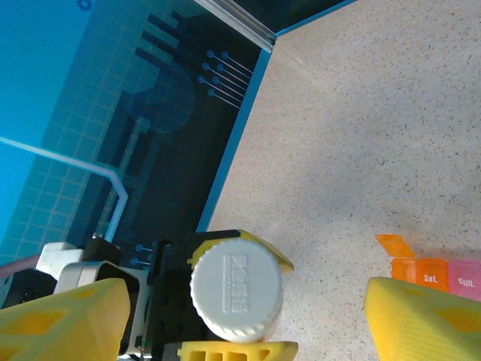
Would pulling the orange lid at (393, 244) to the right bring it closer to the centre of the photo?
no
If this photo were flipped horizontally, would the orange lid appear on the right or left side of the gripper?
left
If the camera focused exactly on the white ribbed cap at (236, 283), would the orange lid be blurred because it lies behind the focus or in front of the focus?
behind the focus
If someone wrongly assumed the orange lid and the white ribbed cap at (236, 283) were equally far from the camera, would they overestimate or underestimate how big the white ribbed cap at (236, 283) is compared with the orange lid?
overestimate
